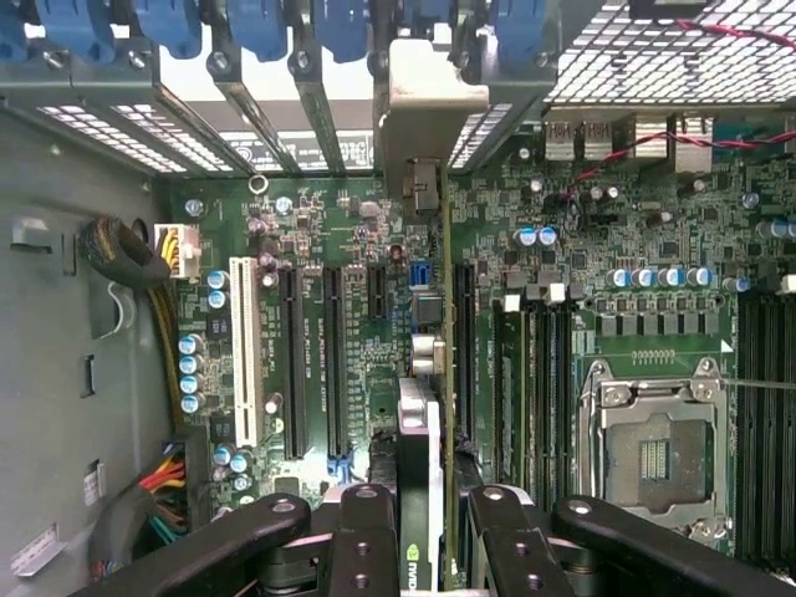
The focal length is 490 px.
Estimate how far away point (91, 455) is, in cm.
17.3
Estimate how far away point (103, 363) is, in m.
0.182
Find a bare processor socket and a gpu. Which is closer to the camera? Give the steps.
Bare processor socket: at (659, 448), depth ≈ 24.2 cm
Gpu: at (422, 429), depth ≈ 13.2 cm
Compare the depths: 13.2 < 24.2
Answer: gpu
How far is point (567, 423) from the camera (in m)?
0.238
